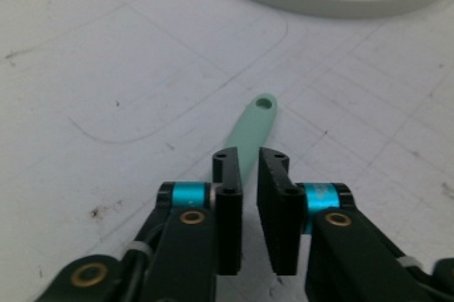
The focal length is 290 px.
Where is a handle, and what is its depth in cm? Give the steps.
Position in the image: (251, 130)
Edges: (234, 126), (265, 141)
Apparent size = sqrt((265 - 234)**2 + (141 - 126)**2) = 34 px
Physical size ~ 1.5 cm
Depth = focal length * physical size / apparent size = 290 * 1.5 / 34 = 12.8 cm
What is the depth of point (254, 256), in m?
0.107
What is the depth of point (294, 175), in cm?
12.3
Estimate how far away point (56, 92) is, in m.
0.149
